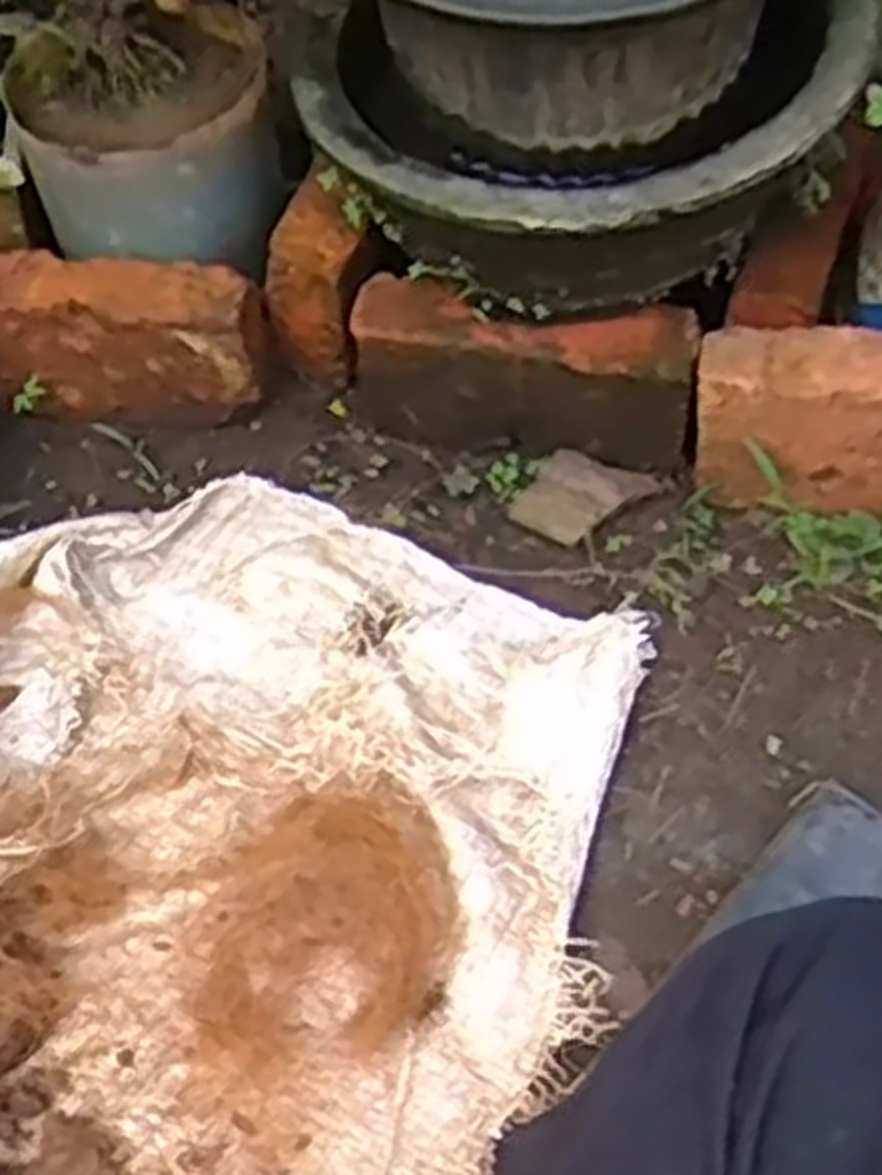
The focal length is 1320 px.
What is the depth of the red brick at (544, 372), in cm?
77.0
